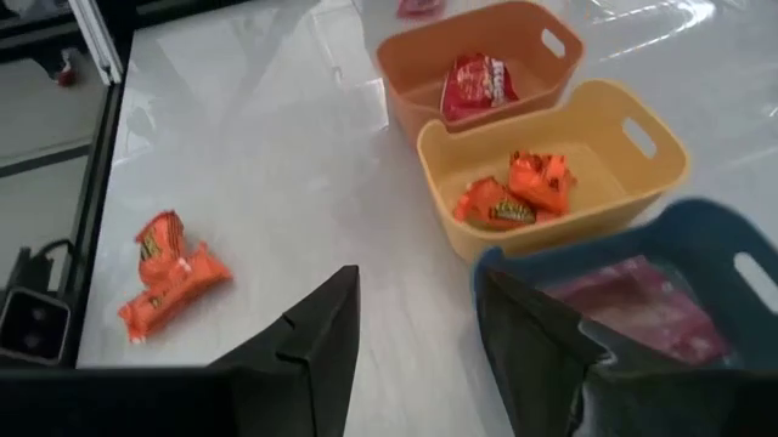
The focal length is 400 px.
Q1. A stop to keep the red pack near [479, 85] from being dragged toward the gripper should go on which side of the red pack near [479, 85], right or left, in the camera's view?
A1. left

Q2. Seen by the camera, which item is not farther left, the red pack near [479, 85] or the pink pack near [625, 295]?
A2. the pink pack

Q3. Suppose the image is cut in two down the middle and only the right piece is saved. Is the orange tray near [625, 175] in the saved piece?
A3. yes

Q4. Which half, top or bottom, does the orange tray near [625, 175] occupy after the frame is given a three-quarter turn anticlockwise?
A4. bottom

Q5. If you had to point to where the pink pack near [625, 295] isn't, would you point right or left of centre?
A5. left

